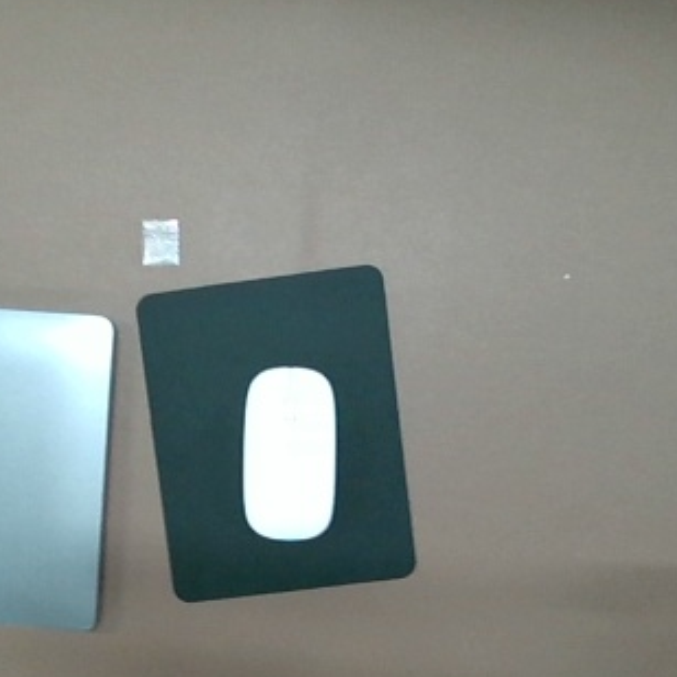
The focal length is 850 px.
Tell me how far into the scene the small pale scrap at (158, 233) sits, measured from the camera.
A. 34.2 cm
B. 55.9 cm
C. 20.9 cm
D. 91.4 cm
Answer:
B
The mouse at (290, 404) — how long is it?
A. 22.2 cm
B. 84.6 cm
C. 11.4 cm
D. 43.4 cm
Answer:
C
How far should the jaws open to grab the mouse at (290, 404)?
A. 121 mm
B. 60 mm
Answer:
B
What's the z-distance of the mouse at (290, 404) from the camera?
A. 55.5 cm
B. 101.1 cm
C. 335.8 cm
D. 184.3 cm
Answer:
A
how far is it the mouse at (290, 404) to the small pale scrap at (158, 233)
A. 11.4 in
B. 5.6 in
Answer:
B
